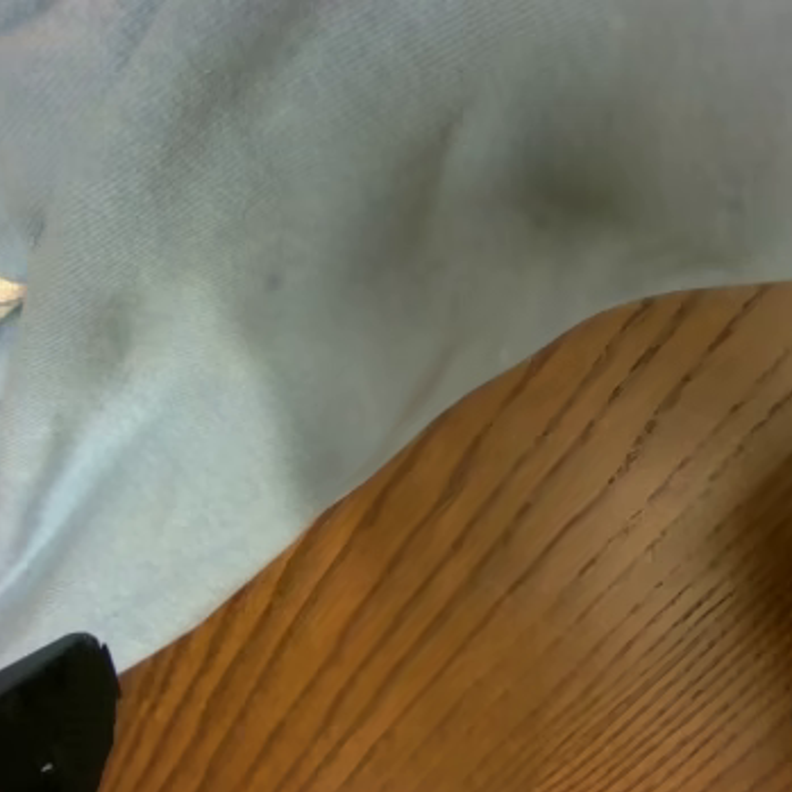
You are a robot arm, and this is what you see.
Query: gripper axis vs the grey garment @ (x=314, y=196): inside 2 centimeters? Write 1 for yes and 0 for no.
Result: 0
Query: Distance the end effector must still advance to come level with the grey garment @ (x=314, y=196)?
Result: approximately 8.5 centimeters
